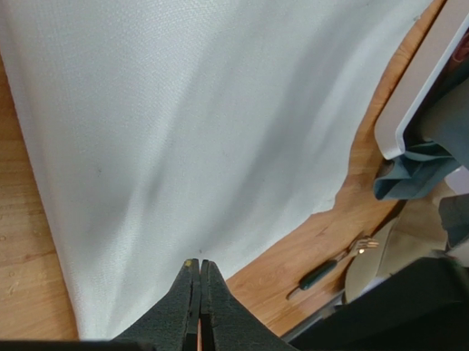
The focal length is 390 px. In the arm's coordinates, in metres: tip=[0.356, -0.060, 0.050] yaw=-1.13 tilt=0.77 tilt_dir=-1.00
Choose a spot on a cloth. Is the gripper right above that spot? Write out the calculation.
Cloth: pixel (192, 99)
Where the gripper would land: (129, 208)
Error right in the image: about 0.038 m
Error up in the image: about 0.038 m
Image right, in the arm's axes = (cos(yaw), sin(yaw)) = (cos(-1.13), sin(-1.13)) = (0.427, -0.904)
Image up, in the arm's axes = (-sin(yaw), cos(yaw)) = (0.904, 0.427)
Move = error right * image right + error up * image up = 0.038 * (0.427, -0.904) + 0.038 * (0.904, 0.427) = (0.051, -0.018) m
Goal = tip + move = (0.356, -0.060) + (0.051, -0.018) = (0.407, -0.078) m
Distance to move = sqrt(0.051^2 + (-0.018)^2) = 0.054 m
Lined up (within 0.02 m)? 0.054 >= 0.02, so no
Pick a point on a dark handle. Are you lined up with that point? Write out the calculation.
Dark handle: pixel (310, 279)
Where the gripper would land: (129, 208)
Error right in the image: about 0.227 m
Error up in the image: about -0.264 m
Image right, in the arm's axes = (cos(yaw), sin(yaw)) = (cos(-1.13), sin(-1.13)) = (0.427, -0.904)
Image up, in the arm's axes = (-sin(yaw), cos(yaw)) = (0.904, 0.427)
Move = error right * image right + error up * image up = 0.227 * (0.427, -0.904) + (-0.264) * (0.904, 0.427) = (-0.142, -0.318) m
Goal = tip + move = (0.356, -0.060) + (-0.142, -0.318) = (0.214, -0.378) m
Distance to move = sqrt((-0.142)^2 + (-0.318)^2) = 0.348 m
Lined up (within 0.02 m)? 0.348 >= 0.02, so no
